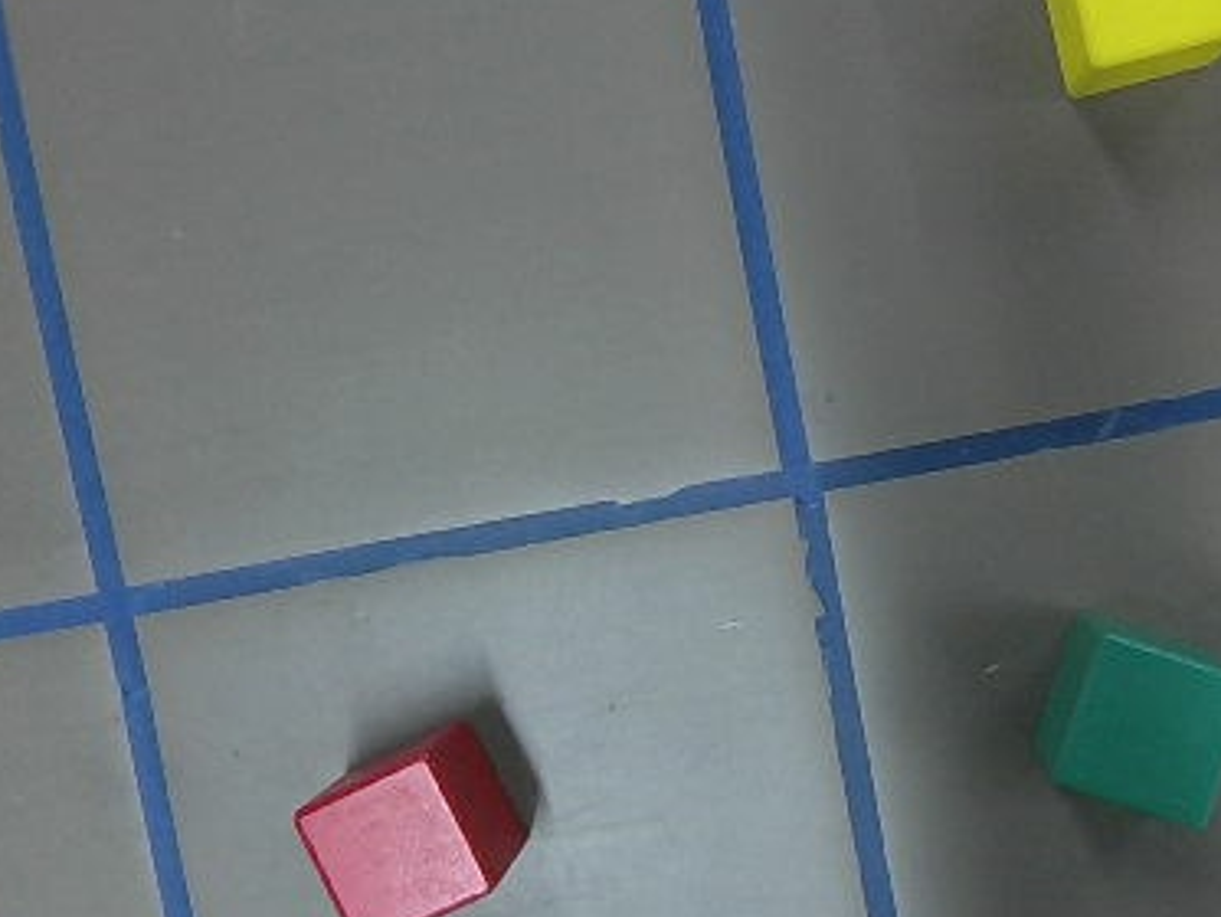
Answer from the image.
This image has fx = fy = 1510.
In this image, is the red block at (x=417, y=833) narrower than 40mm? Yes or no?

No

